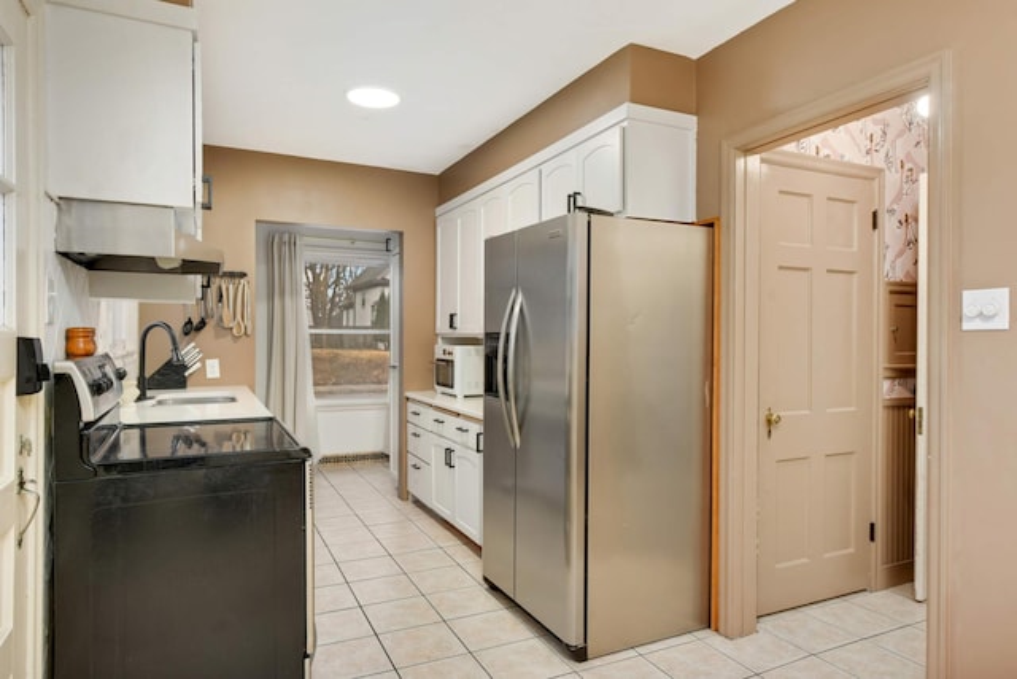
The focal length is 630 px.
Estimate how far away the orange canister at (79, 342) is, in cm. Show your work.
Endpoints: (64, 342), (96, 343)
Actual span ≈ 9.7 cm
Span in the image = √((96 − 64)² + (343 − 342)²) = 32 px
Distance from the camera = focal length × actual span / span in the image = 630 × 9.7 / 32 = 191.0 cm
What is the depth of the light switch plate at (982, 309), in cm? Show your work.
Endpoints: (961, 309), (1010, 309)
Actual span ≈ 13.5 cm
Span in the image = 1010 − 961 = 49 px
Distance from the camera = focal length × actual span / span in the image = 630 × 13.5 / 49 = 173.6 cm
